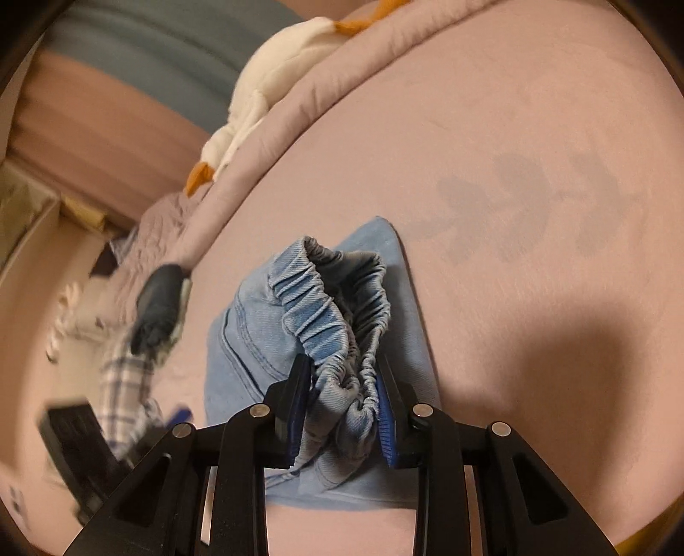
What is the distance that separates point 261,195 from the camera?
17.28 inches

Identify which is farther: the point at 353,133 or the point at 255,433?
the point at 353,133

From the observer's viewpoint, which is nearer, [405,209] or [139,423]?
[405,209]

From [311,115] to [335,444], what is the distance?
51.6 centimetres

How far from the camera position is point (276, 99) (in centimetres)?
52.6

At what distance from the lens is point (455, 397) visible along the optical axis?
103 mm

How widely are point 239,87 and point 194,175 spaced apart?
303 mm

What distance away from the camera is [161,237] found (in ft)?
3.139

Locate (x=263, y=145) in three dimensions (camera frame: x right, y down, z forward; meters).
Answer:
(-0.157, -0.294, 0.459)

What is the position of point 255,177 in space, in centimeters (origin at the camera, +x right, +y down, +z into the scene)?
(-18.0, -24.0, 49.7)

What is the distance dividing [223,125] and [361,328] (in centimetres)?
139.2

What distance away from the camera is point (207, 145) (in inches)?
26.51

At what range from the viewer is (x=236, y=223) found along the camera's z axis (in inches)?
19.15

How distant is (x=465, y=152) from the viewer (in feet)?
0.473

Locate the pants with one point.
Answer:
(240,342)

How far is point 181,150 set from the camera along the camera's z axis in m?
1.072

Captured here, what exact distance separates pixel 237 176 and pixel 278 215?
260 millimetres

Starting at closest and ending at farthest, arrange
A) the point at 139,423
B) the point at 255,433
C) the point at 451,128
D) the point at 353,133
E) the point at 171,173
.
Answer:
1. the point at 255,433
2. the point at 451,128
3. the point at 353,133
4. the point at 139,423
5. the point at 171,173
